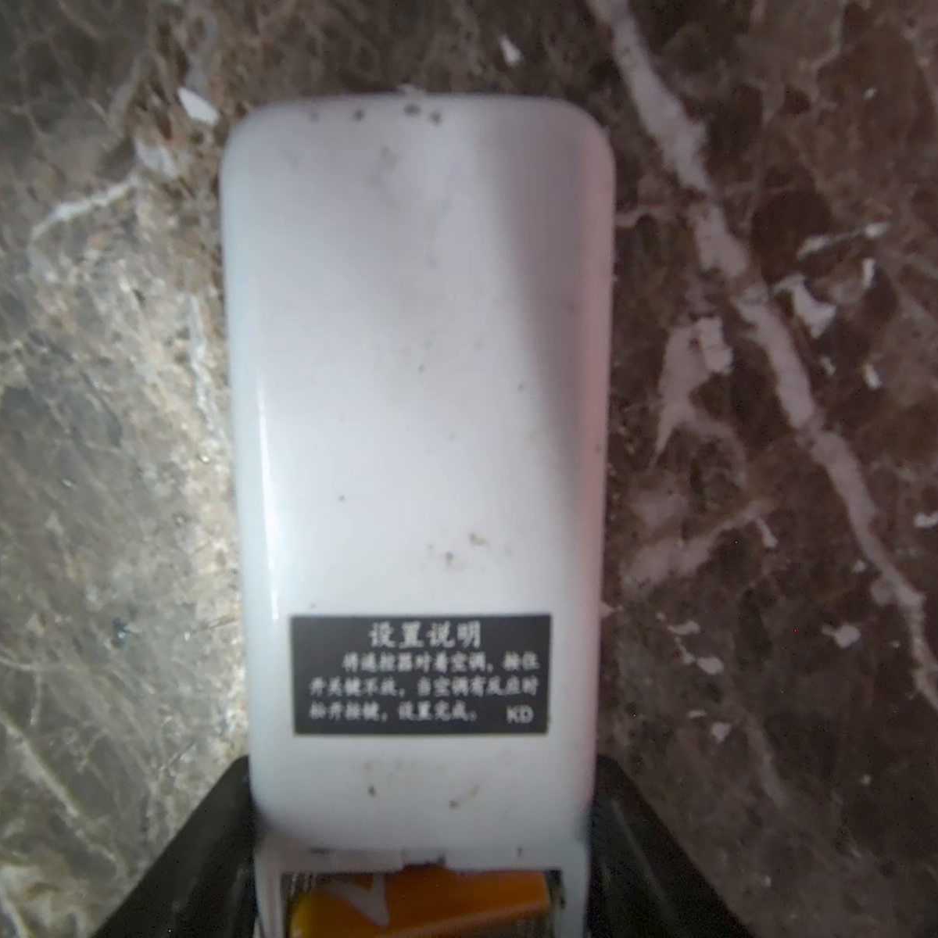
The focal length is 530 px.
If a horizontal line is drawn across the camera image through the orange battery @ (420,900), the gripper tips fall above it.
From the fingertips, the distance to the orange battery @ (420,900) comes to 0.016 m.
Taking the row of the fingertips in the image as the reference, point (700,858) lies below it.
